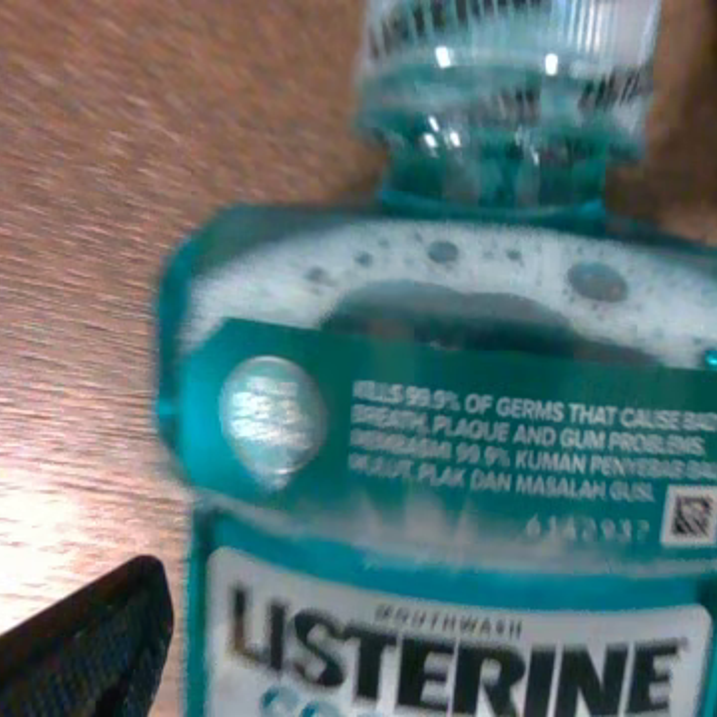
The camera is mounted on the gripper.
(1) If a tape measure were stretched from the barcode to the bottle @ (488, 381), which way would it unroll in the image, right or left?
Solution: Left
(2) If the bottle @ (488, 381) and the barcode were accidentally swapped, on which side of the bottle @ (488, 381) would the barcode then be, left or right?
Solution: Left
